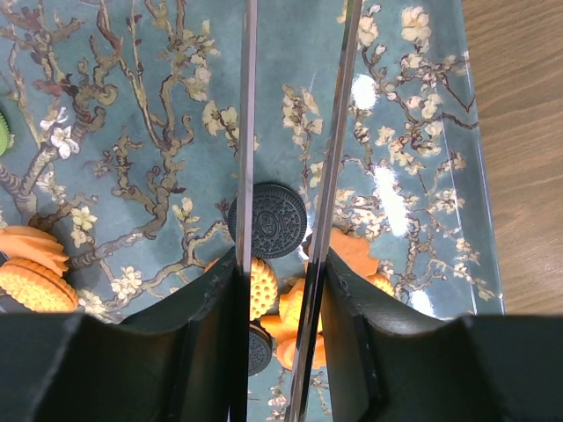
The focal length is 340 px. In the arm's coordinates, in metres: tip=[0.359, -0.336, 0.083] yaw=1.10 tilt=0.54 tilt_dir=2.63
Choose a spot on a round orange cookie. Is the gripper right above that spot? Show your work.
Round orange cookie: pixel (26, 280)
Where the gripper would land: (279, 215)
Offset right in the picture ≈ -0.146 m
Offset up in the picture ≈ -0.035 m
Picture right, in the arm's axes = (cos(yaw), sin(yaw)) = (cos(1.10), sin(1.10)) = (0.454, 0.891)
Picture up, in the arm's axes = (-sin(yaw), cos(yaw)) = (-0.891, 0.454)
Move = offset right * picture right + offset up * picture up = -0.146 * (0.454, 0.891) + (-0.035) * (-0.891, 0.454) = (-0.035, -0.146) m
New position = tip + move = (0.359, -0.336) + (-0.035, -0.146) = (0.324, -0.482) m
Distance to move = sqrt((-0.035)^2 + (-0.146)^2) = 0.150 m
Lined up (within 0.02 m)? 0.150 >= 0.02, so no
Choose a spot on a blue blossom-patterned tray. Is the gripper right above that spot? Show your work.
Blue blossom-patterned tray: pixel (120, 90)
Where the gripper would land: (279, 215)
Offset right in the picture ≈ -0.084 m
Offset up in the picture ≈ 0.068 m
Picture right, in the arm's axes = (cos(yaw), sin(yaw)) = (cos(1.10), sin(1.10)) = (0.454, 0.891)
Picture up, in the arm's axes = (-sin(yaw), cos(yaw)) = (-0.891, 0.454)
Move = offset right * picture right + offset up * picture up = -0.084 * (0.454, 0.891) + 0.068 * (-0.891, 0.454) = (-0.099, -0.044) m
New position = tip + move = (0.359, -0.336) + (-0.099, -0.044) = (0.260, -0.380) m
Distance to move = sqrt((-0.099)^2 + (-0.044)^2) = 0.108 m
Lined up (within 0.02 m)? 0.108 >= 0.02, so no
